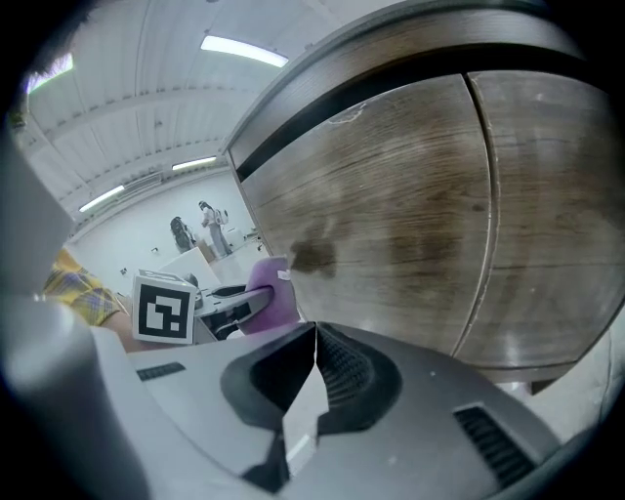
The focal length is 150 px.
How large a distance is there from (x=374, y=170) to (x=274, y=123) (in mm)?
155

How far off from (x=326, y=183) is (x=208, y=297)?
22.2 centimetres

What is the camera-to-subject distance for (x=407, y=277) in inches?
6.95

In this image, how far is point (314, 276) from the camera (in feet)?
0.926

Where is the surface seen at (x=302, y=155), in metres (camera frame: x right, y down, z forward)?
(-0.018, -0.124, 0.176)

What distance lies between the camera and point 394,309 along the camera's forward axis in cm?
21.1

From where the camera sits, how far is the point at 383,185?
0.144 metres

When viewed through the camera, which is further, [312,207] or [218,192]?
[218,192]

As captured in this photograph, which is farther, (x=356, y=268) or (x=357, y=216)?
(x=356, y=268)

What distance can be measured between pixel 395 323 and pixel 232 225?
5.205 metres

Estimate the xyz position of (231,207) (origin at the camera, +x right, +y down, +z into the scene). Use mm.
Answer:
(-2796, -1404, 4440)

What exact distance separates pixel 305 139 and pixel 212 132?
13.790ft

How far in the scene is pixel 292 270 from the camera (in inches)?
12.38

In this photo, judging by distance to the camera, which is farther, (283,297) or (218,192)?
(218,192)

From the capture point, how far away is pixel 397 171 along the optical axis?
0.420ft

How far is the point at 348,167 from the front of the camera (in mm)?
154

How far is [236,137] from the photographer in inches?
8.61

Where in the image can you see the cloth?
(271,298)
